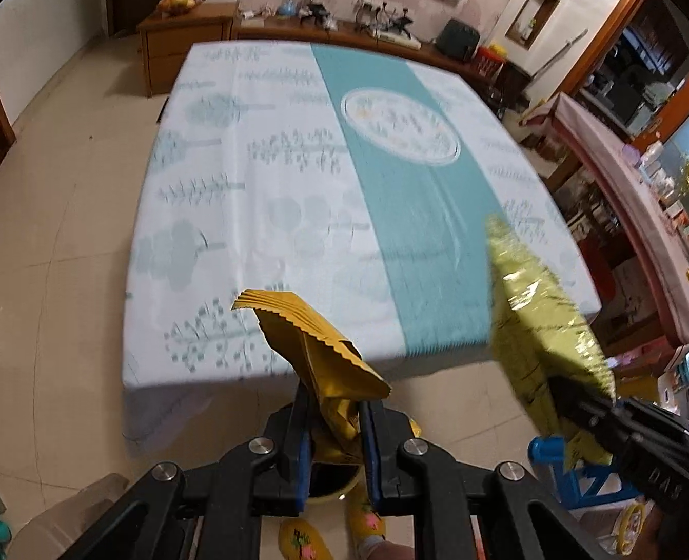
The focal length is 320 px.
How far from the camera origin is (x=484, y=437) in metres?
0.94

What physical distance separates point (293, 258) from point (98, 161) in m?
1.41

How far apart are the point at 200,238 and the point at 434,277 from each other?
0.23m

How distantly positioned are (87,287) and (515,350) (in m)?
1.15

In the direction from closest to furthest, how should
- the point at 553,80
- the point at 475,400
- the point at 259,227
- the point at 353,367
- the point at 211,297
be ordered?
the point at 353,367 → the point at 211,297 → the point at 259,227 → the point at 475,400 → the point at 553,80

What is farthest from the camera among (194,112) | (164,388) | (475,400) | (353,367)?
(475,400)

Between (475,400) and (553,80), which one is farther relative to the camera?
(553,80)

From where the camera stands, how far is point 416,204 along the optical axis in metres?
0.36

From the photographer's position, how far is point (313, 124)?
1.271ft

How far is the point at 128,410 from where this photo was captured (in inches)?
8.23

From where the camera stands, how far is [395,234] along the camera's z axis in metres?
0.33

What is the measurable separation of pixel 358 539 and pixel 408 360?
2.467 ft

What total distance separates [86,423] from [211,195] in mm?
849

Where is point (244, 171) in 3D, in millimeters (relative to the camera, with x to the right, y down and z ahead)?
(-106, -120, 317)

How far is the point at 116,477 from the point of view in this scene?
0.56 metres

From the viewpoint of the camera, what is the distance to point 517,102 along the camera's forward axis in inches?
76.93

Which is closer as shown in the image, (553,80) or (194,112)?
(194,112)

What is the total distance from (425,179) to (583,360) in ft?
1.03

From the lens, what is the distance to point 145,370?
0.659 ft

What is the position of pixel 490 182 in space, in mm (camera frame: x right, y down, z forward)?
(227, -155, 440)

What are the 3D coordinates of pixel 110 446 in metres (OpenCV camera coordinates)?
(-0.662, 0.455, 0.612)

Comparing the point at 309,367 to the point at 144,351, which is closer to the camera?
the point at 309,367

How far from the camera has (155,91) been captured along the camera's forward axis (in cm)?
129.6
